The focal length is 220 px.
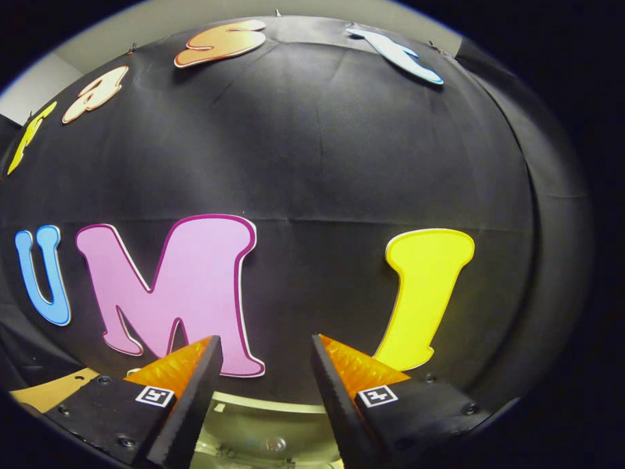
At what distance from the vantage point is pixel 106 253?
8.99 inches

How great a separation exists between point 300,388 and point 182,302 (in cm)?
26.3

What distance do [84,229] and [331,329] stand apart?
1.478 feet

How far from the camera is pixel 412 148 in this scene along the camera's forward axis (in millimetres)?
263

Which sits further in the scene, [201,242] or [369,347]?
[369,347]

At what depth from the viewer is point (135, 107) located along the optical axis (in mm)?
225

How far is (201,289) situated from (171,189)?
158 millimetres

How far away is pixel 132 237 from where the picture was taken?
0.774 ft

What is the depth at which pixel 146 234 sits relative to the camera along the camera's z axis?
23.8cm

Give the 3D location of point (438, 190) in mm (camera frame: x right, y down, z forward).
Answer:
(183, -71, 267)

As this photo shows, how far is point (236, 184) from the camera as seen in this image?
248 mm

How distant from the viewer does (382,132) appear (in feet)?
0.848

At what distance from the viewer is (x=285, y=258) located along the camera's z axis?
0.257 metres

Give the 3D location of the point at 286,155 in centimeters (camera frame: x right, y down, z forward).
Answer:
(-2.8, -10.9, 25.0)

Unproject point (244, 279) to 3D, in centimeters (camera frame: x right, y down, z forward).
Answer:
(-8.3, 6.4, 25.6)

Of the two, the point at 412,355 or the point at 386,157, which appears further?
the point at 412,355

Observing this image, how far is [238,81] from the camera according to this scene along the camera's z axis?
0.794ft

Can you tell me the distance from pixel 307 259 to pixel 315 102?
240 millimetres

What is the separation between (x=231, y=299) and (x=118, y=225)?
22.0 cm

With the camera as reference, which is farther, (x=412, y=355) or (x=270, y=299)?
(x=412, y=355)

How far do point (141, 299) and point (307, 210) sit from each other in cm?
28.8
